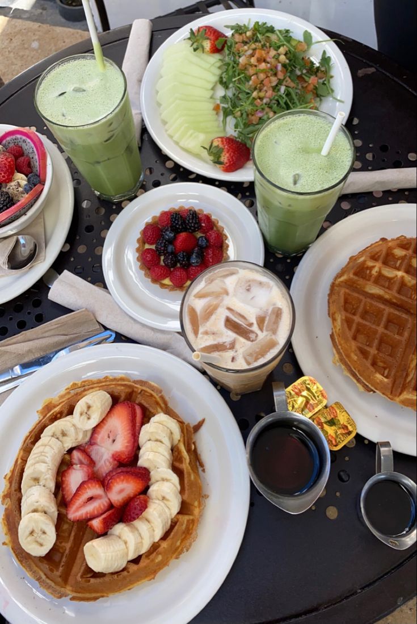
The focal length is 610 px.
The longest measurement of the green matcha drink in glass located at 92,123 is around 5.9 in.
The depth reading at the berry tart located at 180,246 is 24.7 in.
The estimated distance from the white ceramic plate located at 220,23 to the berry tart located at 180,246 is 11.8 in.
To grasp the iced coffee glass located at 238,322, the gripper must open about 3.9 in.
